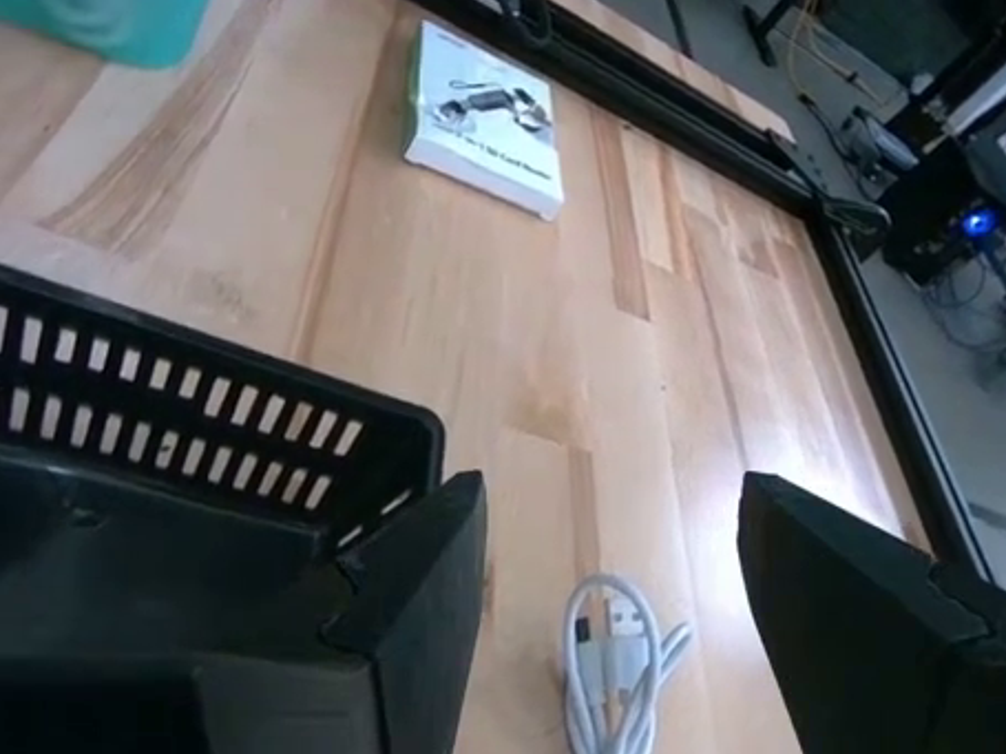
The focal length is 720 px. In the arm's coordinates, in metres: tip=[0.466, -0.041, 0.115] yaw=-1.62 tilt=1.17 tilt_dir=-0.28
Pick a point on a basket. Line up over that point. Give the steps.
Basket: pixel (9, 361)
Where the gripper would land: (366, 737)
Offset right in the image ~ -0.109 m
Offset up in the image ~ 0.056 m
Image right, in the arm's axes = (cos(yaw), sin(yaw)) = (cos(-1.62), sin(-1.62)) = (-0.049, -0.999)
Image up, in the arm's axes = (-sin(yaw), cos(yaw)) = (0.999, -0.049)
Move = offset right * image right + offset up * image up = -0.109 * (-0.049, -0.999) + 0.056 * (0.999, -0.049) = (0.061, 0.106) m
Target = tip + move = (0.466, -0.041) + (0.061, 0.106) = (0.527, 0.065) m
Distance to move = sqrt(0.061**2 + 0.106**2) = 0.122 m
Already lined up (within 0.02 m)? 0.122 >= 0.02, so no
